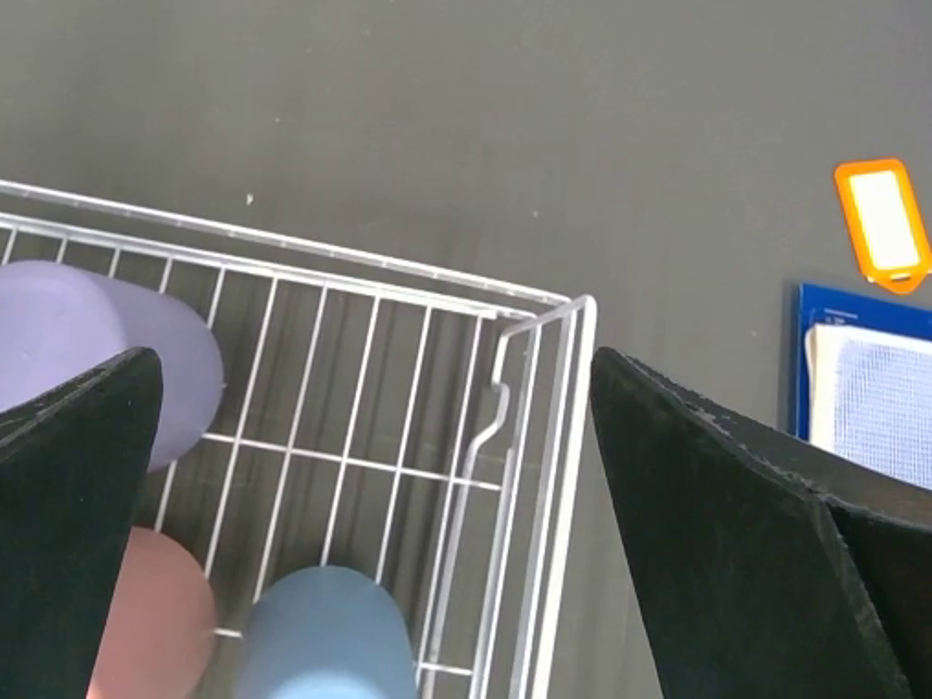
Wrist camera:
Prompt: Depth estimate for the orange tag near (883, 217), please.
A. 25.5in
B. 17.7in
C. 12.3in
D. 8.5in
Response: B.

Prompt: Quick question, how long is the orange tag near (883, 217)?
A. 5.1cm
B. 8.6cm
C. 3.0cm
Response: B.

